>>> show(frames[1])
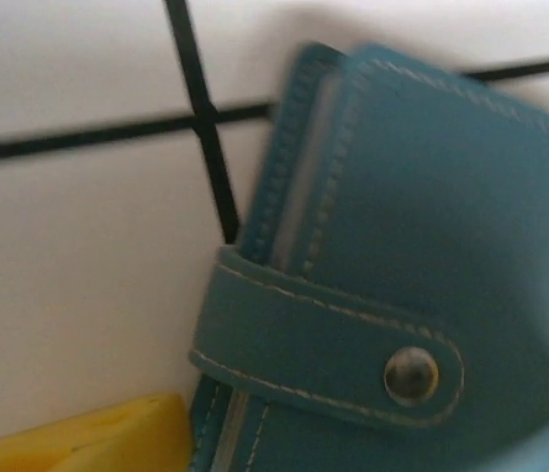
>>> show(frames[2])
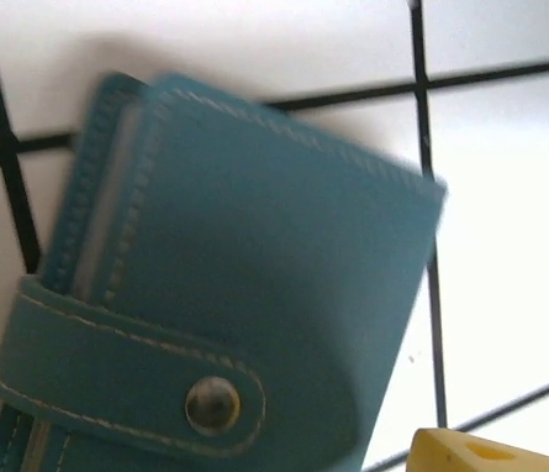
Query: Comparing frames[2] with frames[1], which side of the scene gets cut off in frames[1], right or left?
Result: right
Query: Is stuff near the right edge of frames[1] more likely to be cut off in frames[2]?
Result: no
